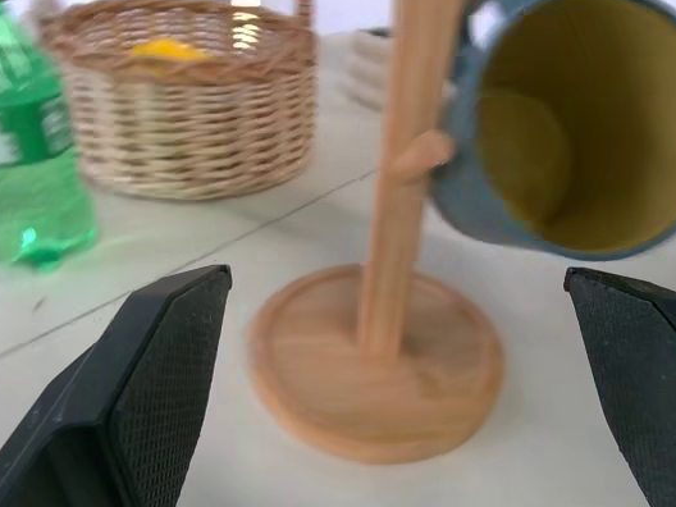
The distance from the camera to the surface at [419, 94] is 16.9 centimeters.
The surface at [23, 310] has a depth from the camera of 29.5 centimeters.
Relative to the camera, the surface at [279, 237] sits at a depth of 35.1 centimeters.
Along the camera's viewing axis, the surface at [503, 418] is 23.3 centimeters out.
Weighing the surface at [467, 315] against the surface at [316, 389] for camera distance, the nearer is the surface at [316, 389].
